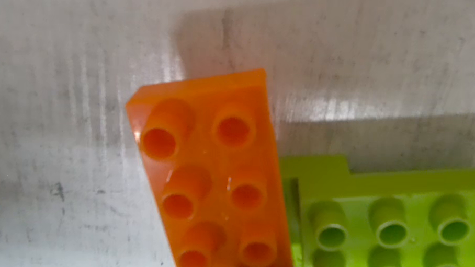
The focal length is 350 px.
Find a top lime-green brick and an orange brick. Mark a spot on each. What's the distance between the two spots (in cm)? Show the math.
Top lime-green brick: pixel (439, 225), depth ≈ 9.3 cm
Orange brick: pixel (202, 130), depth ≈ 8.4 cm
Offset in the image plane ≈ 6.6 cm
Depth offset = 9.3 - 8.4 = 0.9 cm
Distance = √(offset in the image plane² + depth offset²) = √(6.6² + 0.9²) = 6.7 cm
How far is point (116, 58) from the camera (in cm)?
10.2
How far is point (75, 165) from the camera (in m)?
0.116
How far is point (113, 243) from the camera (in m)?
0.129
